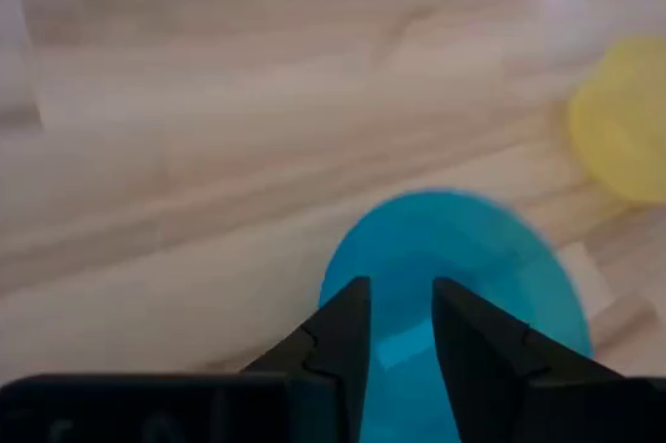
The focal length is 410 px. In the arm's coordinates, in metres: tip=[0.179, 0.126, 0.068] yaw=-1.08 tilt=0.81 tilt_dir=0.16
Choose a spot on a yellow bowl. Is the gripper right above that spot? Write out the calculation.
Yellow bowl: at (659, 119)
Where the gripper would land: (330, 341)
Error right in the picture ≈ 0.253 m
Error up in the picture ≈ 0.176 m
Picture right, in the arm's axes = (cos(yaw), sin(yaw)) = (cos(-1.08), sin(-1.08)) = (0.471, -0.882)
Picture up, in the arm's axes = (-sin(yaw), cos(yaw)) = (0.882, 0.471)
Move = error right * picture right + error up * picture up = 0.253 * (0.471, -0.882) + 0.176 * (0.882, 0.471) = (0.274, -0.140) m
Goal = tip + move = (0.179, 0.126) + (0.274, -0.140) = (0.453, -0.014) m
Distance to move = sqrt(0.274^2 + (-0.140)^2) = 0.308 m
Lined up (within 0.02 m)? 0.308 >= 0.02, so no
